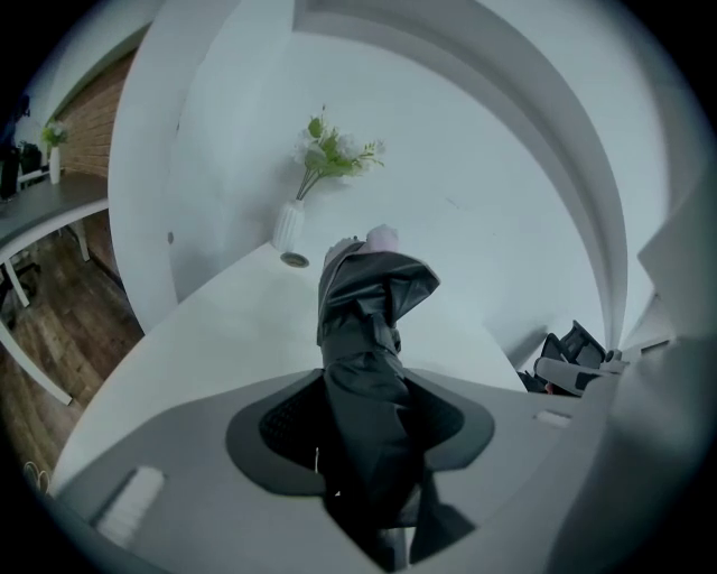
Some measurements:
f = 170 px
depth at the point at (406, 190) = 37.0 centimetres
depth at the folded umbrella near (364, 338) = 10.1 centimetres
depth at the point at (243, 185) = 35.3 centimetres
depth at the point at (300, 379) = 8.7 centimetres
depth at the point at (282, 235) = 36.0 centimetres
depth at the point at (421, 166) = 34.0 centimetres
